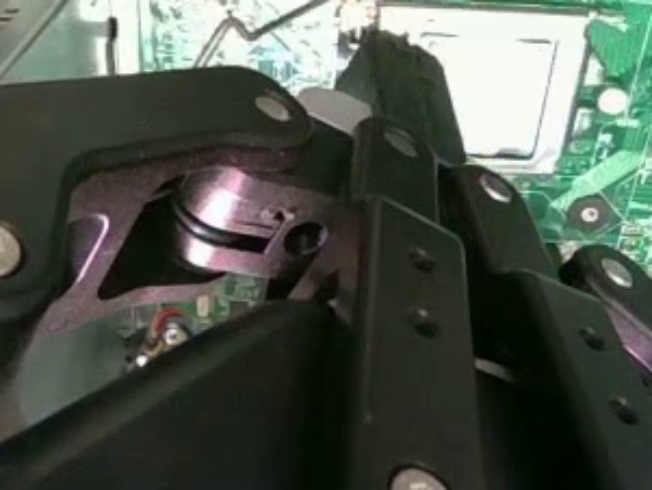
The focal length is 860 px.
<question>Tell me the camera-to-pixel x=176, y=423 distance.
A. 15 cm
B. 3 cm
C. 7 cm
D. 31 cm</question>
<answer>C</answer>
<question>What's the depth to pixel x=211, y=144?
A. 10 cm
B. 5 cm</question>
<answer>A</answer>
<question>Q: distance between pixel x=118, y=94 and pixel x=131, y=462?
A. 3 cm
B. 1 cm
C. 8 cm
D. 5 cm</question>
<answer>D</answer>
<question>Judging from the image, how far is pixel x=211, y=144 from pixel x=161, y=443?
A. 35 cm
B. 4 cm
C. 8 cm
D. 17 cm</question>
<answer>B</answer>
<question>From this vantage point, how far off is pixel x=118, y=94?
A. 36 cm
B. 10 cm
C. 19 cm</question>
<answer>B</answer>
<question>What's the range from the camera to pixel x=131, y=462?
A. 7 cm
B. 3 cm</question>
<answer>A</answer>
